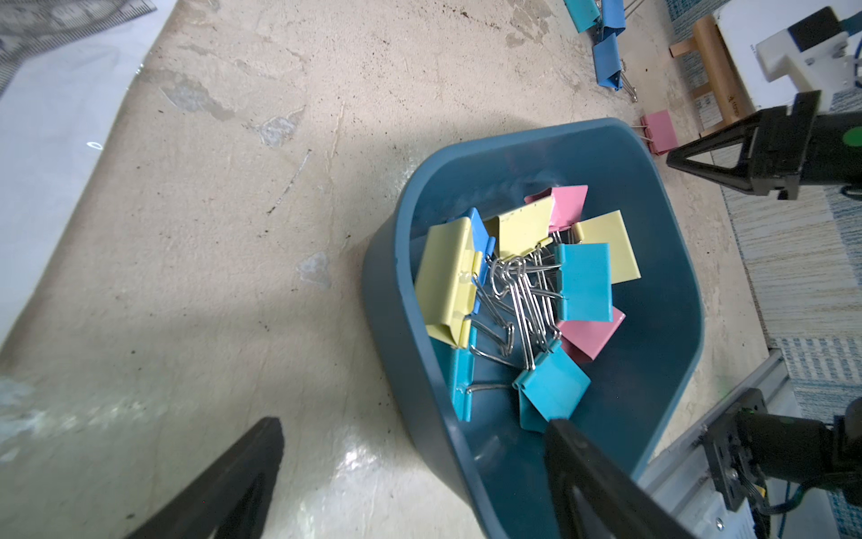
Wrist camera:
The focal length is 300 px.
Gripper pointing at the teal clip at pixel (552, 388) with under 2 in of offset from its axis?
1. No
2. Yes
1. No
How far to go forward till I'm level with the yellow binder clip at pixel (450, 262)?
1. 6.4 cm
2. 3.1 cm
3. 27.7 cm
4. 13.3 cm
1. 6.4 cm
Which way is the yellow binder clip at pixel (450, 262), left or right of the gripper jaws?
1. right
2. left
1. right
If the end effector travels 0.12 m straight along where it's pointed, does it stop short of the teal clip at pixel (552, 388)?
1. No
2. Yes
1. No
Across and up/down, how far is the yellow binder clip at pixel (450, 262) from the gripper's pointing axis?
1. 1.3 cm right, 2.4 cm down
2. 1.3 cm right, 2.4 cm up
2. 1.3 cm right, 2.4 cm up
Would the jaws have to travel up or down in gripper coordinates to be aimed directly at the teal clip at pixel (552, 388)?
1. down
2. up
1. down
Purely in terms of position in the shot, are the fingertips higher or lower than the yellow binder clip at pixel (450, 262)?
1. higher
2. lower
2. lower
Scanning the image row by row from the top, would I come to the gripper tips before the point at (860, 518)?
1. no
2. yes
2. yes
